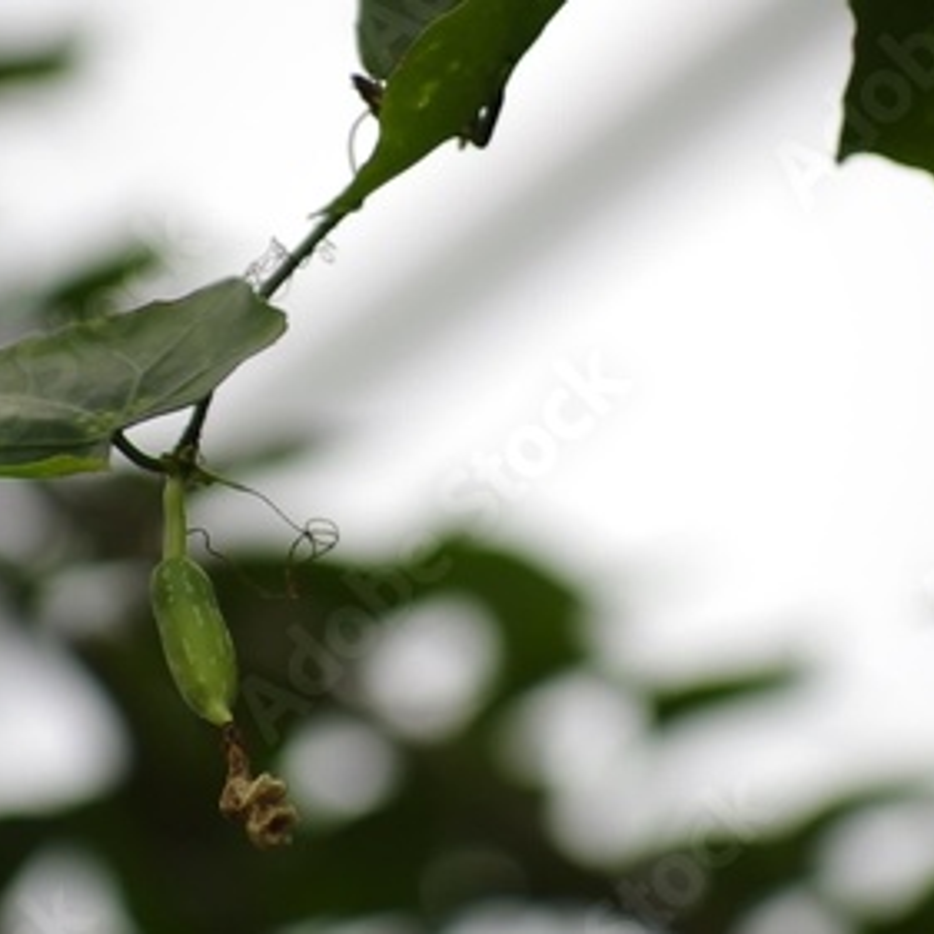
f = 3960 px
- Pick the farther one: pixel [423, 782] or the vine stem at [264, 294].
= pixel [423, 782]
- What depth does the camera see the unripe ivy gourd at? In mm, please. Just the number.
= 622
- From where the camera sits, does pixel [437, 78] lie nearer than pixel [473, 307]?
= yes
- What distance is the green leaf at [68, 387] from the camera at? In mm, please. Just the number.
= 623
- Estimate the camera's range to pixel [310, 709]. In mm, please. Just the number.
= 1157
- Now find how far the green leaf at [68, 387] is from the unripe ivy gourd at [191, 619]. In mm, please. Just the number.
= 41
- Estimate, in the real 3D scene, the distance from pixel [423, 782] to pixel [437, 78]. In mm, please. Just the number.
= 569
